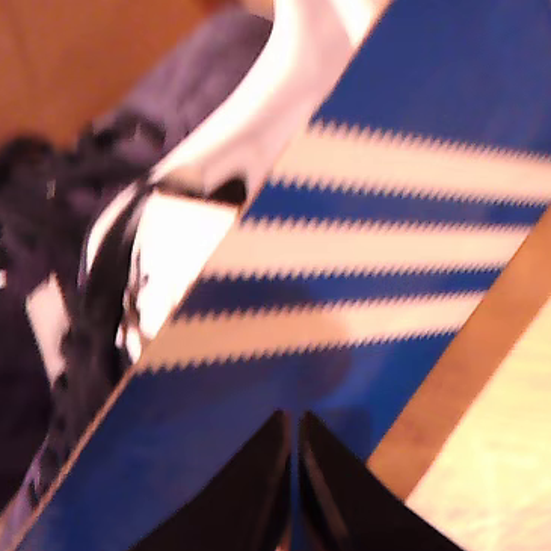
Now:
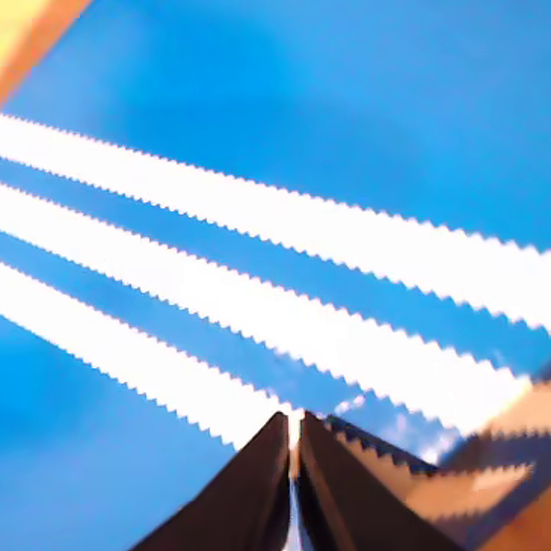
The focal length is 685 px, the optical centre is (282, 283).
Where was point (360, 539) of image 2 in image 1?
on the gripper
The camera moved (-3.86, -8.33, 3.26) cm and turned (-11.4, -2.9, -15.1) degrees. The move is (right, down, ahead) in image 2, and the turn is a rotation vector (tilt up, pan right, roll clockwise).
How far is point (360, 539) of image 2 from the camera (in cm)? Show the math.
Same point in image 1: it moves with the camera, so can't triangulate
Depth ≈ 8.4 cm
